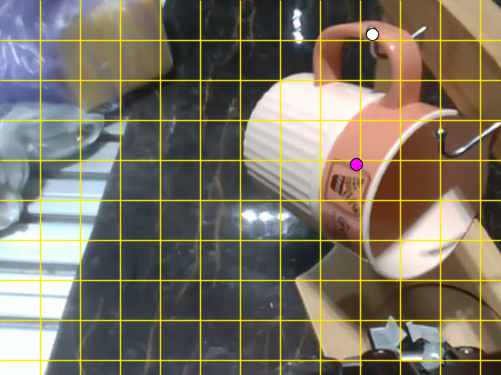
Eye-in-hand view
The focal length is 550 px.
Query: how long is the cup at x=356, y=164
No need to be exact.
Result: 0.12 metres
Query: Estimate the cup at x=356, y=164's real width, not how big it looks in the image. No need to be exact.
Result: 0.08 metres
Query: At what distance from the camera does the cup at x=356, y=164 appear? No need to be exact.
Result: 0.23 metres
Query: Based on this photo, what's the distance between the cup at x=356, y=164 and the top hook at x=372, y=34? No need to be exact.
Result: 0.05 metres
